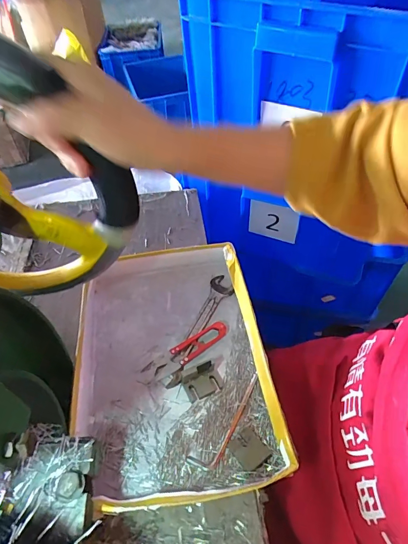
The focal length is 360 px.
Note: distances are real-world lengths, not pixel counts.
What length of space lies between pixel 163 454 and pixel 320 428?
197mm

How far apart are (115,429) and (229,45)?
52.4cm

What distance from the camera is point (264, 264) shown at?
847mm

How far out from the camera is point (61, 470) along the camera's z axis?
0.308 m

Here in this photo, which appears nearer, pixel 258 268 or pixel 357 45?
pixel 357 45

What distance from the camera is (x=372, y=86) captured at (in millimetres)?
446

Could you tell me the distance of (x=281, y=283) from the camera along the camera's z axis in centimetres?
91.4

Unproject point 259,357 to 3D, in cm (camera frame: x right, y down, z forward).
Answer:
(6.4, 9.7, 40.7)

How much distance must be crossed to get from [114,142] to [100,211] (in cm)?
7.6

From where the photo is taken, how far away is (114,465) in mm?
373

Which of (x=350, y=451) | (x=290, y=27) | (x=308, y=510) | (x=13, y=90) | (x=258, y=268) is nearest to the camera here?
(x=13, y=90)

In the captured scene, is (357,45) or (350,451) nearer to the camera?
(350,451)

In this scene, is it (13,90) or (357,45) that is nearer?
(13,90)

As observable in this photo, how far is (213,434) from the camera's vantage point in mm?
391

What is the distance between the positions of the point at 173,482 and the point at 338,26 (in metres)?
0.532

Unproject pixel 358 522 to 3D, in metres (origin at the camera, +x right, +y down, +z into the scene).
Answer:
(0.142, 0.229, 0.325)

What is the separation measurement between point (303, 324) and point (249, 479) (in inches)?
29.35

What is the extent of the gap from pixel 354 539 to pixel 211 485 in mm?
139

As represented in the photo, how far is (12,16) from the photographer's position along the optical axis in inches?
77.81

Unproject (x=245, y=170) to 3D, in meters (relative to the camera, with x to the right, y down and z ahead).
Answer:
(0.037, -0.092, 0.323)

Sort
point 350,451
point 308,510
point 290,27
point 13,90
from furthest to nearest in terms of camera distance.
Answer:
1. point 290,27
2. point 308,510
3. point 350,451
4. point 13,90

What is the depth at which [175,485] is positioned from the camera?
1.182 ft

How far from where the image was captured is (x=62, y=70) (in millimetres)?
236
